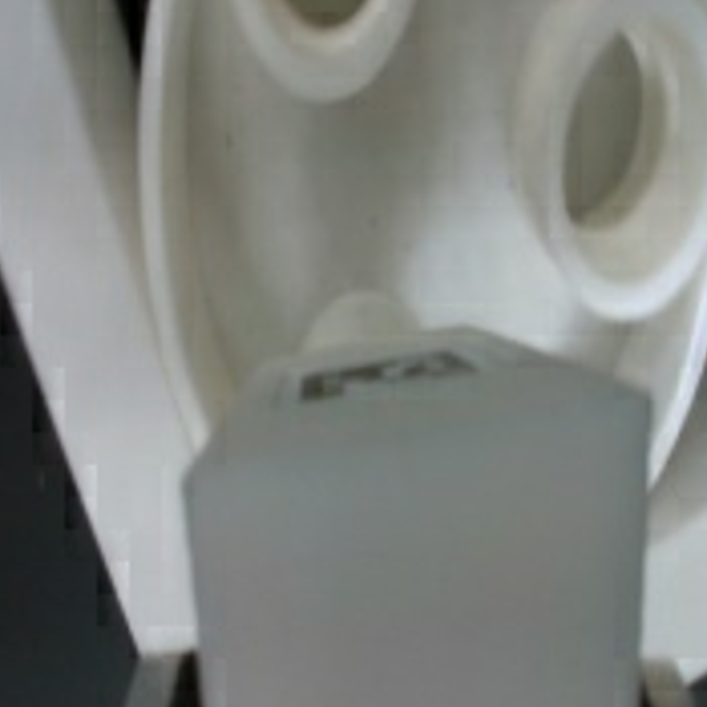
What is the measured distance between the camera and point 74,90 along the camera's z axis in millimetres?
105

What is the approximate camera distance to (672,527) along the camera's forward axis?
120 mm

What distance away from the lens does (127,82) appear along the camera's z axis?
0.407ft

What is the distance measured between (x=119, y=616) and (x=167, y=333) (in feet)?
0.208

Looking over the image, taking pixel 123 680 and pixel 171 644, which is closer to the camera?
pixel 171 644

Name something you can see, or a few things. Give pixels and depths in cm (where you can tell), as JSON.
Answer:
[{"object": "seat", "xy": [410, 199], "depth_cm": 12.9}, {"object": "held leg", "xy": [418, 523]}]

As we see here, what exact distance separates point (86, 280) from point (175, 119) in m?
0.022

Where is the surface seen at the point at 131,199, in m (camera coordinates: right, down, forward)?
(-0.038, -0.015, 0.111)

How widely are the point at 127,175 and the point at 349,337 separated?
0.148ft

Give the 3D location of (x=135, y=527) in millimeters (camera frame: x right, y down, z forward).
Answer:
(-40, 18, 119)

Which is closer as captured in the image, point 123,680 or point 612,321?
point 612,321

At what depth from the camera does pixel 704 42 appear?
10.4cm

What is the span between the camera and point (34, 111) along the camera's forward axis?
10.5cm

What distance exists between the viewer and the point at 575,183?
0.128 meters

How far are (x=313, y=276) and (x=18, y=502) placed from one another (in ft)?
0.253

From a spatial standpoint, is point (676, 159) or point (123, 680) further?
point (123, 680)

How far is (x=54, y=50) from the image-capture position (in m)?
0.104

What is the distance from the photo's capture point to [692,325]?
11.3 centimetres
